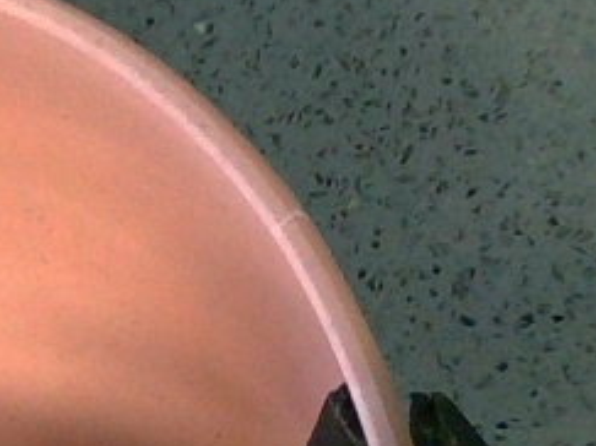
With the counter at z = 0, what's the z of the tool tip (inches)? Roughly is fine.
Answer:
~3 inches
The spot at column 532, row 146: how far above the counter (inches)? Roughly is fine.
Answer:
~0 inches
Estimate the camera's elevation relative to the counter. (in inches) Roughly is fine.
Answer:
~7 inches
